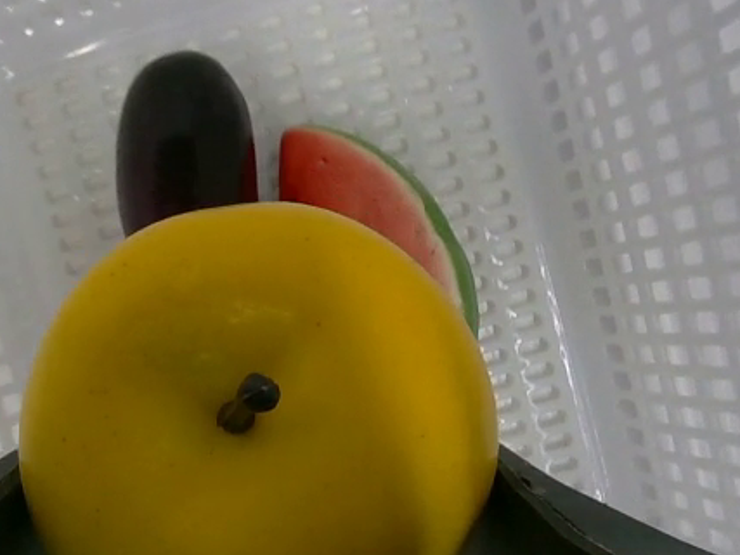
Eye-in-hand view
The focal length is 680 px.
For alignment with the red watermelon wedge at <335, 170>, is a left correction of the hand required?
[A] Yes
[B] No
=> B
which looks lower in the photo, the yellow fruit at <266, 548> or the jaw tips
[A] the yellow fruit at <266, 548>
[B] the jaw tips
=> A
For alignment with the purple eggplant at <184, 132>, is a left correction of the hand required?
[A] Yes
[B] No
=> A
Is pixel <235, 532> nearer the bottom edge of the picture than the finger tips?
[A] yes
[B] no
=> A
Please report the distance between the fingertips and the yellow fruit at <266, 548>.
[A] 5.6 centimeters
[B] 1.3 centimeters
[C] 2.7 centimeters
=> A
